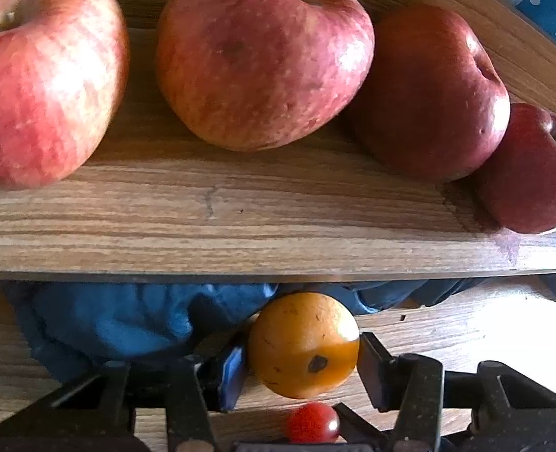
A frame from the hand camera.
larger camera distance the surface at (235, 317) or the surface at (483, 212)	surface at (483, 212)
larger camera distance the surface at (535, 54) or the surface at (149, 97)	surface at (535, 54)
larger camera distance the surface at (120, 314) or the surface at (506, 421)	surface at (120, 314)
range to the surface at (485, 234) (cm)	15.4
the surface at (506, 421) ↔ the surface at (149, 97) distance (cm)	13.8
